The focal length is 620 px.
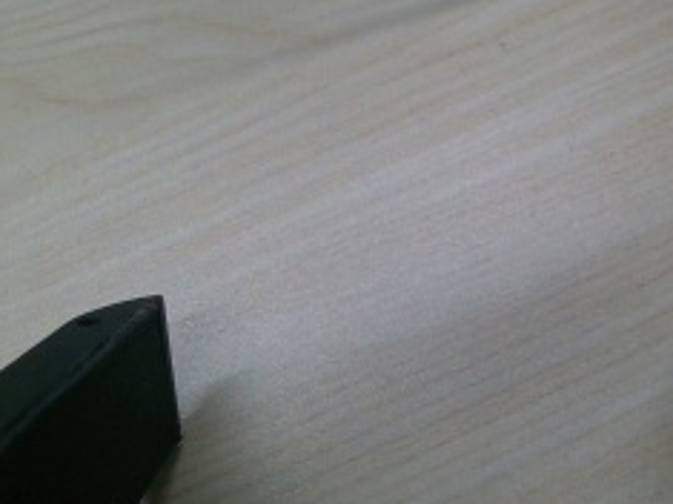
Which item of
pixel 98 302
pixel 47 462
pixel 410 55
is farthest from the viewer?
pixel 410 55

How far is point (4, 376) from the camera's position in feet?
0.236

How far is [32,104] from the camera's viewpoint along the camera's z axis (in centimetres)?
14.0

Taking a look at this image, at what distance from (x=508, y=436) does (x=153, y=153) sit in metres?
0.088

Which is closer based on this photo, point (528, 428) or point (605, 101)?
point (528, 428)

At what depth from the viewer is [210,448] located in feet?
0.328

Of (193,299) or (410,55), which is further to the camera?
(410,55)

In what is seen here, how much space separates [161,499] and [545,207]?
0.270 feet

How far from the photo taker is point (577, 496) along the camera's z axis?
88mm

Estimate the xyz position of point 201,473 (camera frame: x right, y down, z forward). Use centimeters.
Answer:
(-2.1, 3.5, 9.8)

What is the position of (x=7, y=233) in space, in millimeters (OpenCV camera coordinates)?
(-61, -3, 125)

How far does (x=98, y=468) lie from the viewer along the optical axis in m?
0.074

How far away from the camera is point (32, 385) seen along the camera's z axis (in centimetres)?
7.0

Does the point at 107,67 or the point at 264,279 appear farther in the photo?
the point at 107,67

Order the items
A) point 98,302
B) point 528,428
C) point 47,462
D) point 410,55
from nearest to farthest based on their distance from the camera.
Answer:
point 47,462, point 528,428, point 98,302, point 410,55

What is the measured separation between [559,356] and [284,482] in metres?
0.049

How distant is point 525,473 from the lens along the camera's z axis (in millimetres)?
91

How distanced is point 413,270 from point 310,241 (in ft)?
0.065

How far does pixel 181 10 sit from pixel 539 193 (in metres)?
0.092

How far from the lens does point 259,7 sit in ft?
0.485

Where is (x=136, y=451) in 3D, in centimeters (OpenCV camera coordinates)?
(-2.5, 2.5, 8.0)

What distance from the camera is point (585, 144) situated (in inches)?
4.70

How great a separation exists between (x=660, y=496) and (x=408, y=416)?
0.040m
